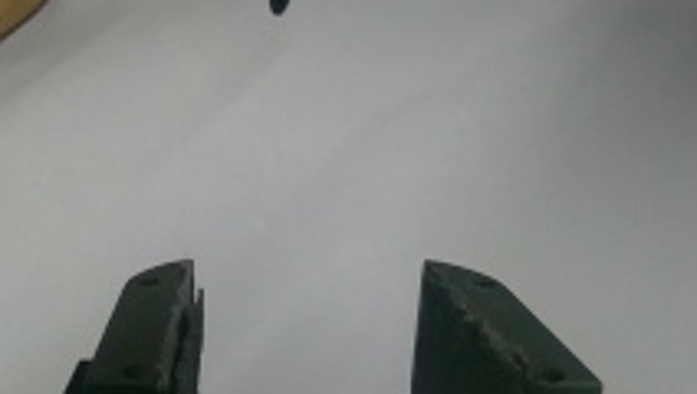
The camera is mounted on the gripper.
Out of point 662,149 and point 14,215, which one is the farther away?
point 662,149
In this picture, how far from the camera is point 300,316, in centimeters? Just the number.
20.5
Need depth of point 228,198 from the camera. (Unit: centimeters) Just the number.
22.7
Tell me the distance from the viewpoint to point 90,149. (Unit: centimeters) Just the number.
23.1
